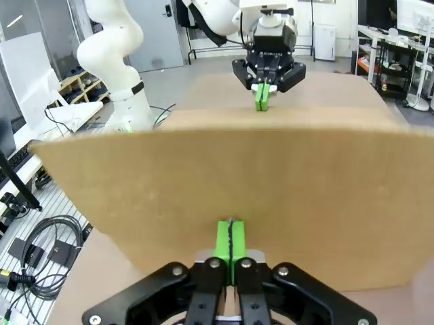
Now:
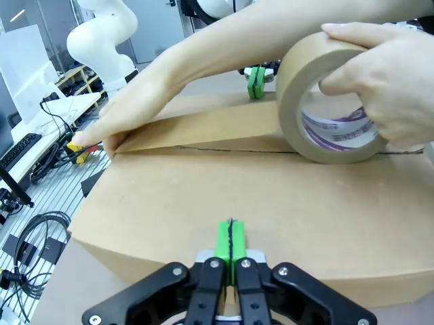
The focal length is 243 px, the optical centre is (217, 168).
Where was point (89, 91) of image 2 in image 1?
[85, 100]
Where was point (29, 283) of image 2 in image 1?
[37, 284]
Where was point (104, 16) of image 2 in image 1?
[113, 29]
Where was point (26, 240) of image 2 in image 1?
[33, 243]
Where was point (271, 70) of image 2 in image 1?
[275, 87]
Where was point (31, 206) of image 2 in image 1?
[39, 209]
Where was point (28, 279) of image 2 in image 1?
[37, 281]
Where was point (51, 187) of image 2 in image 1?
[56, 193]
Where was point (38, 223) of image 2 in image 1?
[46, 226]
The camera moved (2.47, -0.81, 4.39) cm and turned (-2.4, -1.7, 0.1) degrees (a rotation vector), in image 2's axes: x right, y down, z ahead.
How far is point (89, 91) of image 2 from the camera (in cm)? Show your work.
Match in image 1: (85, 100)
Lens distortion: too large to triangulate
Depth by eye ≈ 265.2 cm
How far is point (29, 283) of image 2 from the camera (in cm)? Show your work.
Match in image 1: (37, 284)
Lens distortion: too large to triangulate
Depth by eye ≈ 39.9 cm
